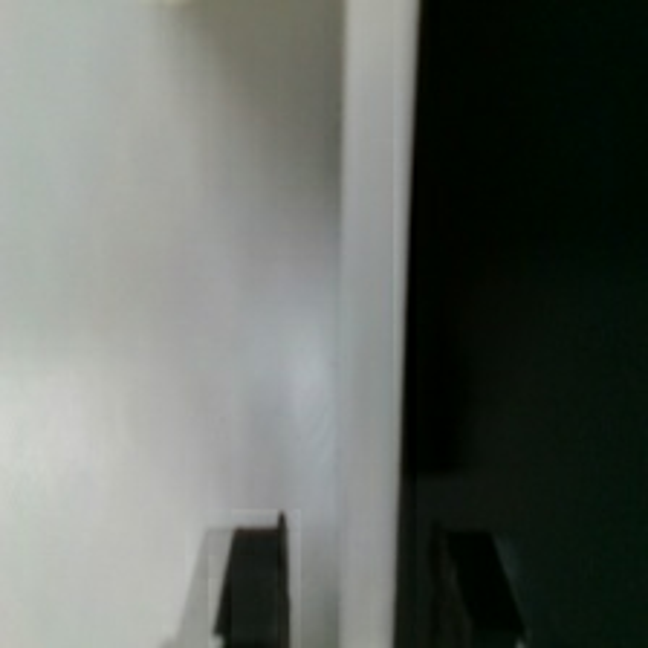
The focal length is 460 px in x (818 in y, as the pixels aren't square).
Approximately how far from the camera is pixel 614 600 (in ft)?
0.36
